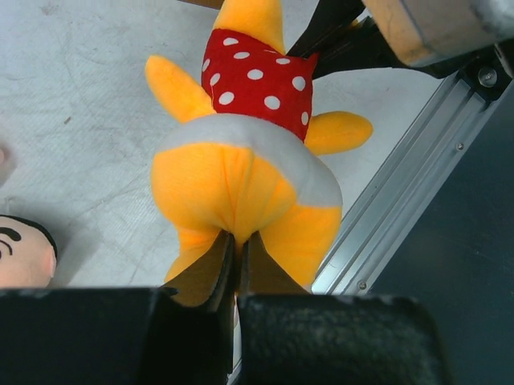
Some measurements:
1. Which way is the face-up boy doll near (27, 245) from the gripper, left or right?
left
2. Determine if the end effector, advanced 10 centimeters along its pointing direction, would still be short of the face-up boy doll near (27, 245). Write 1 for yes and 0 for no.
0
